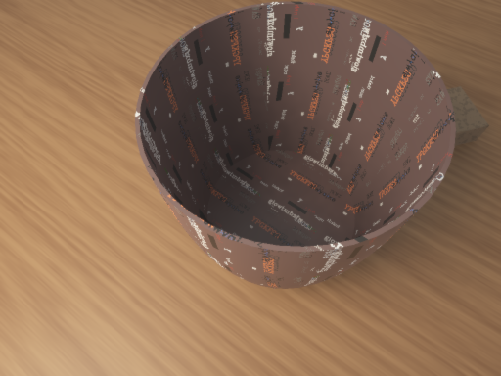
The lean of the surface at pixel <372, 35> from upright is 1°.
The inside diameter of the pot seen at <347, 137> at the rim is 17 cm.
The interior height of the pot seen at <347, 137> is 15 cm.
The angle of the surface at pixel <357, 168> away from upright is 11°.
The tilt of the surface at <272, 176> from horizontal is 0°.
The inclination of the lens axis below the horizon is 62°.
